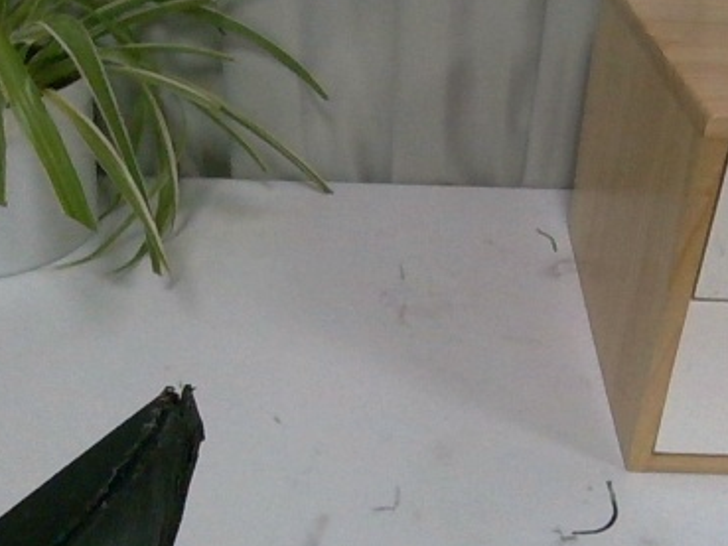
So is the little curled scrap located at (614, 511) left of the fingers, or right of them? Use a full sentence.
With respect to the fingers, the little curled scrap located at (614, 511) is located on the right.

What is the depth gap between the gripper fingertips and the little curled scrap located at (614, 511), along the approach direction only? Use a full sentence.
In the gripper's forward direction, the gap from the tips to the little curled scrap located at (614, 511) measures 203 millimetres.

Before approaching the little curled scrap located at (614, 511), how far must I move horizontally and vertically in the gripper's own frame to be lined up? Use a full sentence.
In gripper coordinates, pointing the fingers straight at the little curled scrap located at (614, 511) calls for a shift of 86 millimetres to the right and 260 millimetres down.

